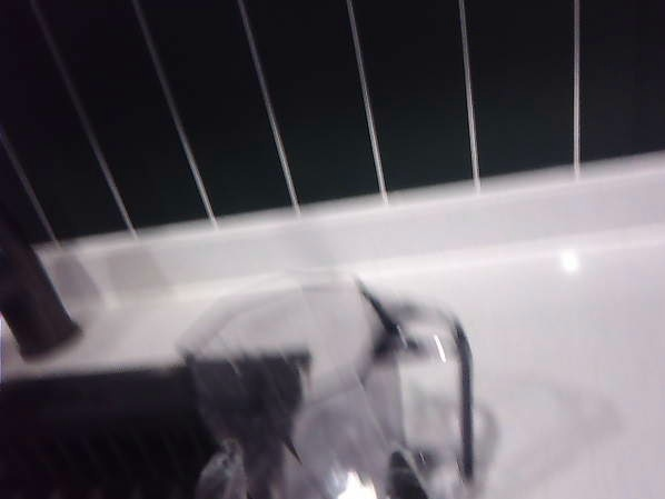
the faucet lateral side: Left.
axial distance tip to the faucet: 10 in.
